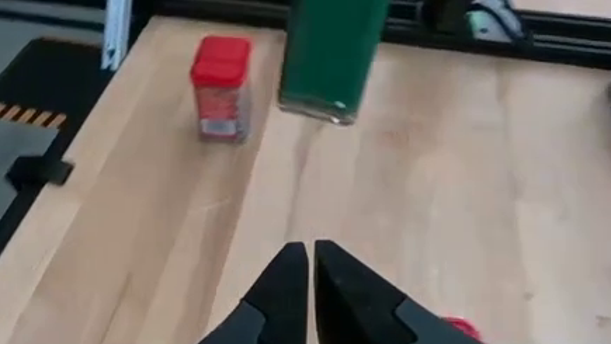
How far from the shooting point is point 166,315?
33.0cm

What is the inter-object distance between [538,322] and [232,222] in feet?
0.813

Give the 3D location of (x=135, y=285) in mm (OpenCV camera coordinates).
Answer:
(-133, 89, 343)

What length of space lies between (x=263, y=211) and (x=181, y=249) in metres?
0.077

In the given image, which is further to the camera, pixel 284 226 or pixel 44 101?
pixel 44 101

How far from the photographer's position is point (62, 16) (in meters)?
2.009

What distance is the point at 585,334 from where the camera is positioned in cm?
34.7

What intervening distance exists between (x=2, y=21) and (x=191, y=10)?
1944 millimetres

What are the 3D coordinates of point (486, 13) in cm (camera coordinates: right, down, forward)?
(21.3, -18.8, 56.2)

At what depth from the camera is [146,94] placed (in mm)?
479

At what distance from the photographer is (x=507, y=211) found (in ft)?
1.356

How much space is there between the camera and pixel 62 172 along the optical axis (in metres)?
0.401

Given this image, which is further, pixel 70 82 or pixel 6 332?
pixel 70 82

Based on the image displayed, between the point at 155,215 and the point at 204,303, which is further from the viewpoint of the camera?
the point at 155,215

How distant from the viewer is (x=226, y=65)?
390 mm

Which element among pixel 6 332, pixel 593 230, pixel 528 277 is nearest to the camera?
pixel 6 332

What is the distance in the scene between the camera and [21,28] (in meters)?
1.949

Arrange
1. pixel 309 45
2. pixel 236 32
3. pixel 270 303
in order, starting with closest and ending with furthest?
pixel 270 303
pixel 309 45
pixel 236 32

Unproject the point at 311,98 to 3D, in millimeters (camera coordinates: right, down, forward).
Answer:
(2, -36, 225)

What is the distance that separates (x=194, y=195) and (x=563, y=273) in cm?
31.1

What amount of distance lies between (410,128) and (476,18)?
18.5cm

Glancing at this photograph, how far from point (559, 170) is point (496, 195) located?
75mm

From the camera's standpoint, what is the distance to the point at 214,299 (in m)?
0.341
